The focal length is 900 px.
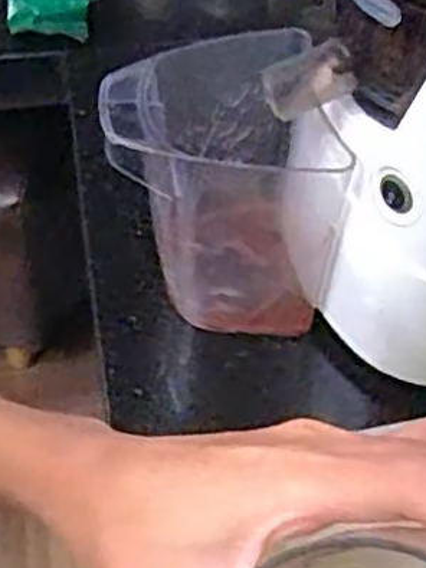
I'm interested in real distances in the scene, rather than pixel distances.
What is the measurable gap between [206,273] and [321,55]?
156 mm

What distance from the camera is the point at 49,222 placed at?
111.1 centimetres

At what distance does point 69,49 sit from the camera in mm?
813

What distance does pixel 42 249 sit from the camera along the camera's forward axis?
1.141m

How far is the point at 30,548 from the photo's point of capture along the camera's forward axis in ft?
4.512

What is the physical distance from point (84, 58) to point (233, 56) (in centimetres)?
26.9

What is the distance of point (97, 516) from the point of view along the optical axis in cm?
28.3

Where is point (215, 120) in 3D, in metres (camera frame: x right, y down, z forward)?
(0.002, -0.116, 0.627)

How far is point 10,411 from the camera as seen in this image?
0.319 meters

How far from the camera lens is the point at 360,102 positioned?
20.02 inches

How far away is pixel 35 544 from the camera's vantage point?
4.511 ft

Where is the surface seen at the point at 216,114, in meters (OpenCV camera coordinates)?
(0.003, -0.119, 0.623)

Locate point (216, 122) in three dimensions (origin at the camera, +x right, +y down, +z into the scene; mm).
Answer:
(3, -114, 628)

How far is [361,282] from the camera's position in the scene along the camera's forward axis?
539 mm
